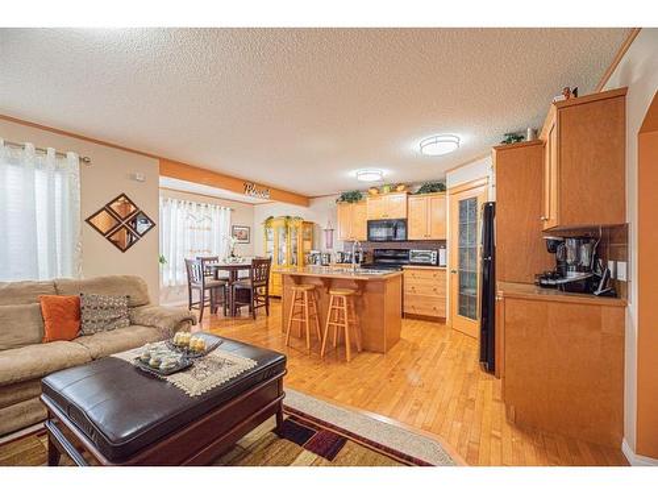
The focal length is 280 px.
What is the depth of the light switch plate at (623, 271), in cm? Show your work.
Opposite edges: (622, 261), (622, 281)
Real size ≈ 12.0 cm
Size in pixels = 281 - 261 = 20 px
Depth = focal length * real size / size in pixels = 280 * 12.0 / 20 = 168.0 cm
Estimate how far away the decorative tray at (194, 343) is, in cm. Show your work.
Opposite edges: (166, 340), (220, 345)
Real size ≈ 34.6 cm
Size in pixels = sqrt((220 - 166)^2 + (345 - 340)^2) = 54 px
Depth = focal length * real size / size in pixels = 280 * 34.6 / 54 = 179.4 cm
